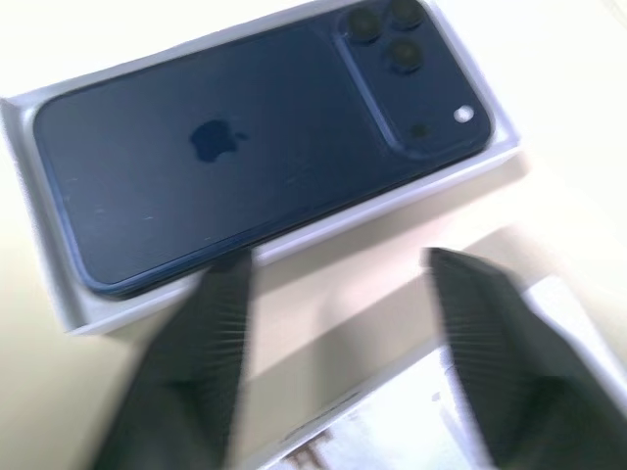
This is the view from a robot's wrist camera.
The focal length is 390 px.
What is the distance between the camera and the boxed phone near (246, 147) (m)? -> 0.137 meters
If you stretched a string from the boxed phone near (246, 147) straight to the spot at (138, 307), how long would it be (m)? -> 0.065 meters
distance from camera to the spot at (406, 123) (m)? -> 0.147 meters
What's the distance to the spot at (353, 348) from the camera position (m)? -> 0.140 meters
So how far away from us is the spot at (316, 60) in this picture (m)? -> 0.150 meters
For this image, determine the depth of the spot at (138, 307). Answer in m. -> 0.125 meters
Range to the spot at (358, 333) (m)? -> 0.142 meters
